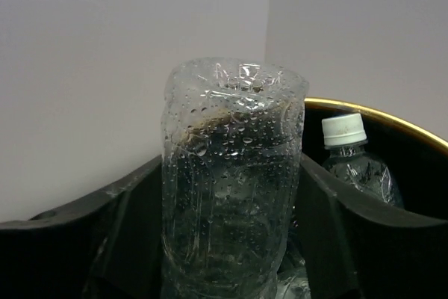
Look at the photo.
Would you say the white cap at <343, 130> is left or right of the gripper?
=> Right
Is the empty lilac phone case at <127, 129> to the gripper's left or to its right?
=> Empty lilac phone case not found
